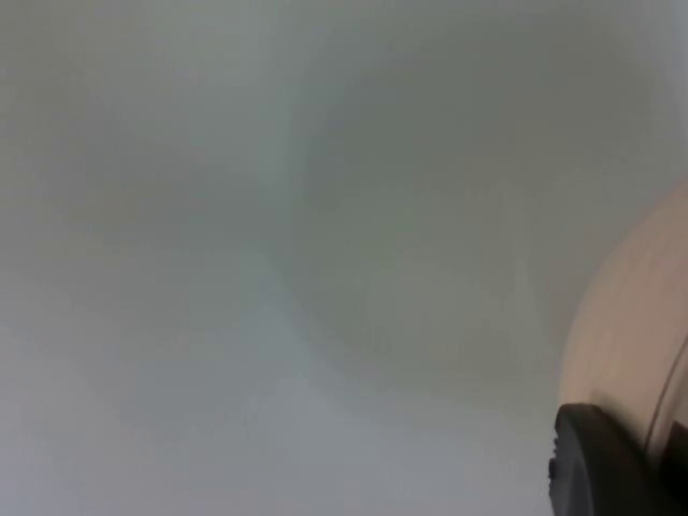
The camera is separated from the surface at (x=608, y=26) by 8.5 inches.
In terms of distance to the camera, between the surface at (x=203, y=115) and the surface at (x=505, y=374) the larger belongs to the surface at (x=505, y=374).
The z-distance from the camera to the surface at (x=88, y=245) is 7.3 inches.
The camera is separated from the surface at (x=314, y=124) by 7.8 inches.
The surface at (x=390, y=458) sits 8.8 inches from the camera.
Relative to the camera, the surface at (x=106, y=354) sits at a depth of 7.6 inches.
